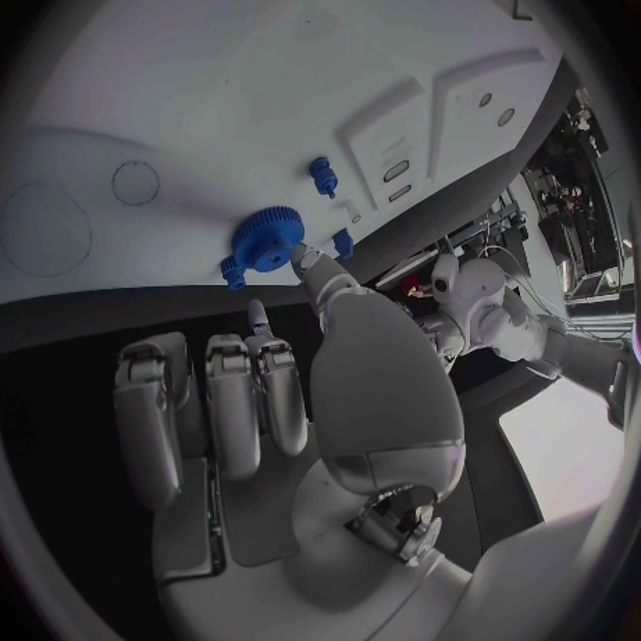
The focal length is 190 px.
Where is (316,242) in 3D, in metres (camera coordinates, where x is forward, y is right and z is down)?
(0.203, -0.004, -0.070)

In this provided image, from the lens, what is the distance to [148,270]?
98 millimetres

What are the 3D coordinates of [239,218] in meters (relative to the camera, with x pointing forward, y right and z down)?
(0.112, -0.054, -0.055)

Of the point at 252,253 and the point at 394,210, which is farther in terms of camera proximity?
the point at 394,210

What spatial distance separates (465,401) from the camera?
2.233m

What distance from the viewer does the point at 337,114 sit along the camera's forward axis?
0.239 ft

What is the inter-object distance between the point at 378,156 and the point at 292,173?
5.8cm

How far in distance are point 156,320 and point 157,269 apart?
11.2 centimetres

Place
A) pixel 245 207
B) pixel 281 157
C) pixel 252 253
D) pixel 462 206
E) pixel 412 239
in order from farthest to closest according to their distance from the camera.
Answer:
pixel 412 239, pixel 462 206, pixel 252 253, pixel 245 207, pixel 281 157

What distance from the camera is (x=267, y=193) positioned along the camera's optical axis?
0.346 feet

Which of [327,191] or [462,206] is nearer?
[327,191]

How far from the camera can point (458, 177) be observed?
0.568 ft

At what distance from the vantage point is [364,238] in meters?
0.269

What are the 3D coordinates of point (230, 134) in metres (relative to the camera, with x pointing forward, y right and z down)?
(0.059, -0.038, -0.064)

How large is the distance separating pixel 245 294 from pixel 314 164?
0.193 m

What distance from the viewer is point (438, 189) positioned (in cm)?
19.2

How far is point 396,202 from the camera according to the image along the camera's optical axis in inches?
6.80

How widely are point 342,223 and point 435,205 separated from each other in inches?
7.41

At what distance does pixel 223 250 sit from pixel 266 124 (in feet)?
0.302

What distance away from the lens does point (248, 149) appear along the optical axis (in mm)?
71

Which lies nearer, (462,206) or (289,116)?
(289,116)

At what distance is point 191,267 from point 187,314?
116mm

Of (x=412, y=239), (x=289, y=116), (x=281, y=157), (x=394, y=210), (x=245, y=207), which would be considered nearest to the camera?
(x=289, y=116)
